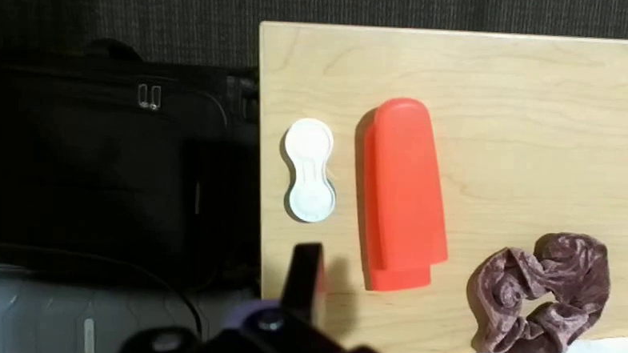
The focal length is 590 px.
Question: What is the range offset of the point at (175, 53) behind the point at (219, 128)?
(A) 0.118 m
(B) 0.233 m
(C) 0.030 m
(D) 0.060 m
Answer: (B) 0.233 m

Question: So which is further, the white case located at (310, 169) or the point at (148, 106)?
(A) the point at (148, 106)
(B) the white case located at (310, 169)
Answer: (A) the point at (148, 106)

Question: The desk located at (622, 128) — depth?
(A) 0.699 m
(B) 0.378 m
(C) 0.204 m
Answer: (B) 0.378 m

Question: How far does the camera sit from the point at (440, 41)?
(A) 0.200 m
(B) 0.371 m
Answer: (B) 0.371 m

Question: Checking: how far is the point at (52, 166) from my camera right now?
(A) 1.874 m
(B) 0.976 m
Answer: (B) 0.976 m

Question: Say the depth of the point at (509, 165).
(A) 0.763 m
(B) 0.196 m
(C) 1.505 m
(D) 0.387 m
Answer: (D) 0.387 m

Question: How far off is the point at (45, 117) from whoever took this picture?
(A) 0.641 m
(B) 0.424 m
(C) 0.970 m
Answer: (C) 0.970 m

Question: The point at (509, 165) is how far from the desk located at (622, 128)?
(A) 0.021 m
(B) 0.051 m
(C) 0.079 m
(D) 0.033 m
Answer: (C) 0.079 m

